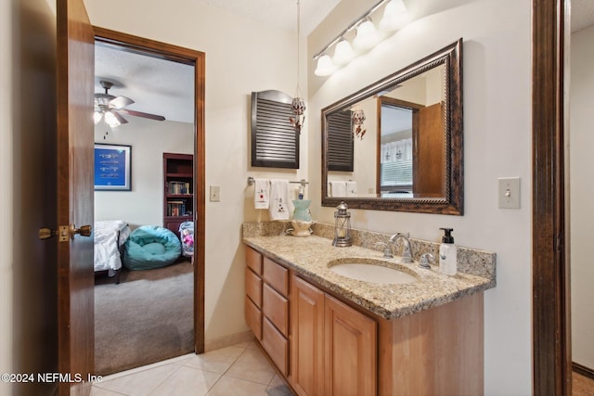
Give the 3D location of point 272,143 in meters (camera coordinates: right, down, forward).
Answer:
(-0.19, -0.43, 2.05)

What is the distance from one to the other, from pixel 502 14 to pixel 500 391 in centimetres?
141

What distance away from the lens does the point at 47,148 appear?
1304 mm

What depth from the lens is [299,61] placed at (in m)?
2.22

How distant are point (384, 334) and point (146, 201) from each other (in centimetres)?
484

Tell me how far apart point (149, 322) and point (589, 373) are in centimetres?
311

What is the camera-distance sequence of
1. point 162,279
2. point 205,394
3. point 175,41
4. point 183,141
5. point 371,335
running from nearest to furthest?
1. point 371,335
2. point 205,394
3. point 175,41
4. point 162,279
5. point 183,141

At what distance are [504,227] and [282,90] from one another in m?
1.79

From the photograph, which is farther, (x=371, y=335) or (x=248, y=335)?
(x=248, y=335)

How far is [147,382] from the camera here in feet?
5.12

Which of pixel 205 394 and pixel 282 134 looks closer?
pixel 205 394

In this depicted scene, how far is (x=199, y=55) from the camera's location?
1.84 meters

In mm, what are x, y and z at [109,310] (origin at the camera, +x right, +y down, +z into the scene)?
(-1803, 1077, 2486)

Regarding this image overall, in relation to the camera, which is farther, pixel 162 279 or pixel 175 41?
pixel 162 279

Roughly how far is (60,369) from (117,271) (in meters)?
2.52

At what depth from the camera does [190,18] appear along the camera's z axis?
1828mm

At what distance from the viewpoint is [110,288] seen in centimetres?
300

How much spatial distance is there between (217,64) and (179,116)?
3.03 metres

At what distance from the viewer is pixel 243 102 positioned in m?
2.00

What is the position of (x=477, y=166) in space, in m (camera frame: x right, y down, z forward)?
(0.73, -0.13, 1.05)

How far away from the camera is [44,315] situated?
1.24 metres

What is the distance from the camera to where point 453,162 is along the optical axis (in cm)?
112

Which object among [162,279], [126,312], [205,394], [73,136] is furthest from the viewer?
[162,279]
